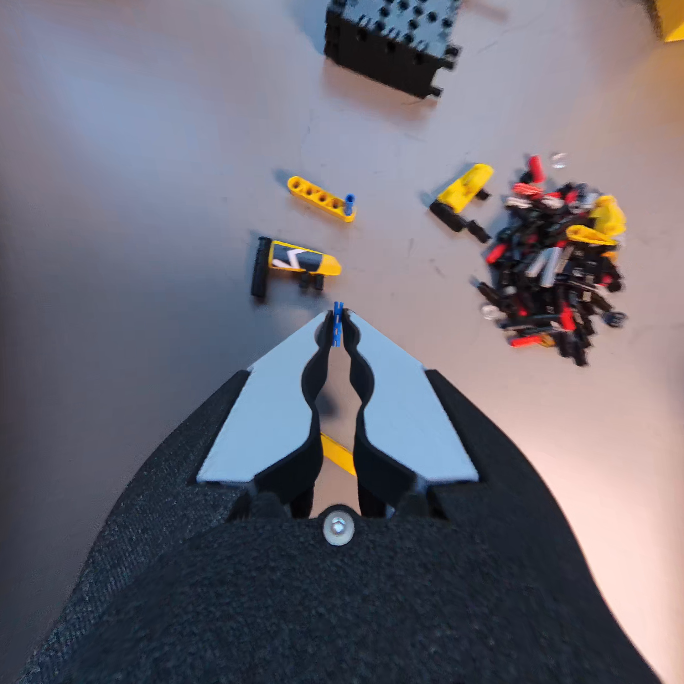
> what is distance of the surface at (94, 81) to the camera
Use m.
0.158 meters.
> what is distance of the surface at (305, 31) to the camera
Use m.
0.170 meters.
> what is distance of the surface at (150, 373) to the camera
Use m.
0.153 meters.
